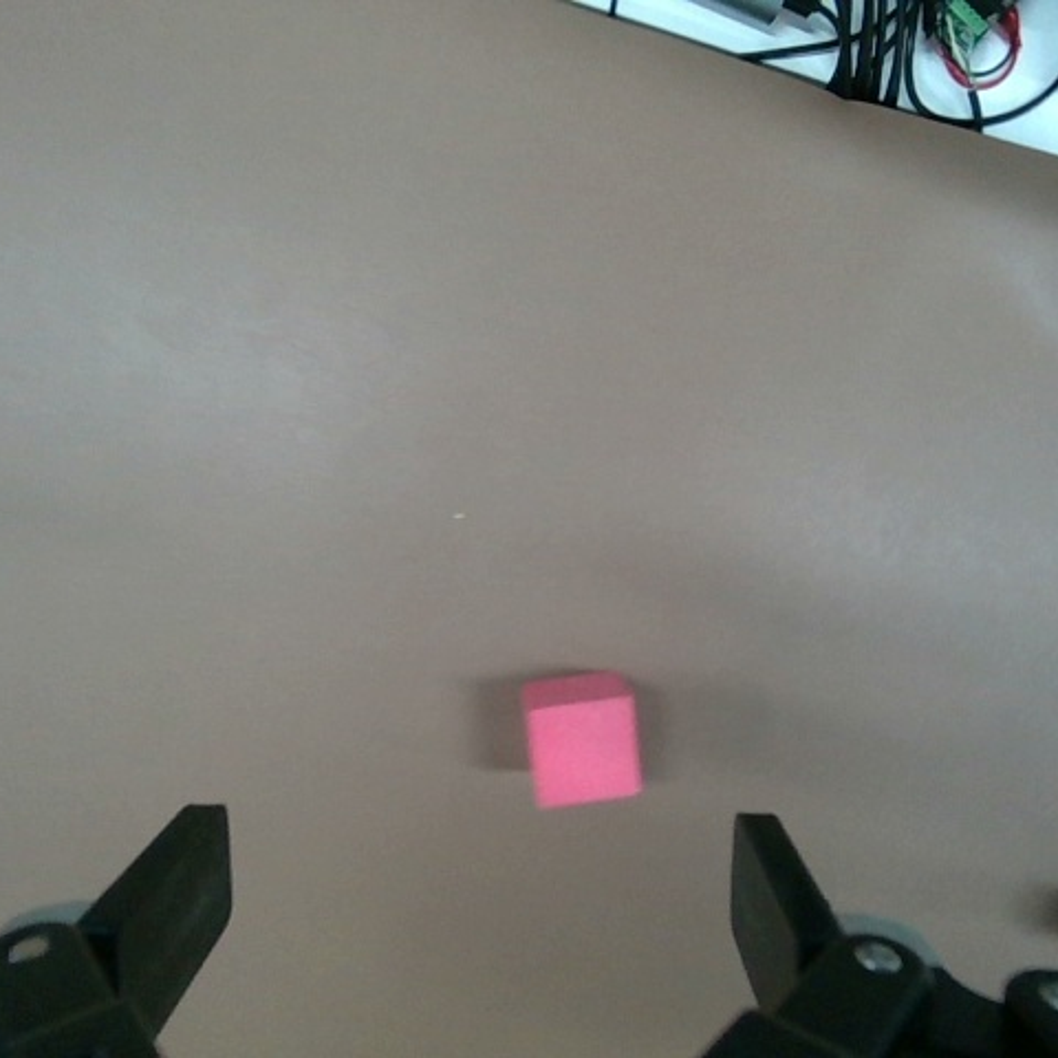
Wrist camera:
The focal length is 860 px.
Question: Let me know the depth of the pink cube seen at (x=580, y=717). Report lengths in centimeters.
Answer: 48.8 cm

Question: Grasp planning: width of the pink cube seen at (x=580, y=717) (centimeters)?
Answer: 6.1 cm

